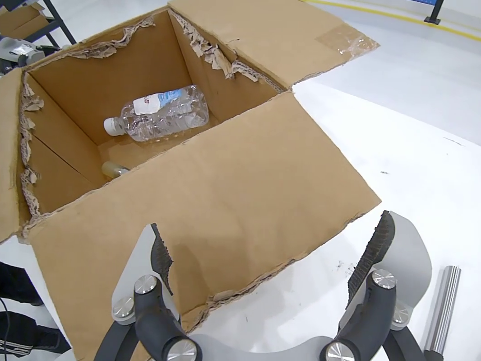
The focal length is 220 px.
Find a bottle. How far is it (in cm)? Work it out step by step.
Position in the image: (160, 113)
Opposite edges: (106, 131), (206, 102)
Size in pixels = √((206 − 106)² + (131 − 102)²) = 104 px
Actual size ≈ 18.0 cm
Distance from the camera = focal length × actual size / size in pixels = 220 × 18.0 / 104 = 38.1 cm
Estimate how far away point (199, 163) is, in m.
0.171
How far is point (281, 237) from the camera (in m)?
0.157
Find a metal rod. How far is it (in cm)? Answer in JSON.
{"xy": [441, 310], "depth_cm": 23.5}
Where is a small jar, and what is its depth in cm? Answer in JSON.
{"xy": [112, 168], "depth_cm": 36.4}
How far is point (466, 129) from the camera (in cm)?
116.5
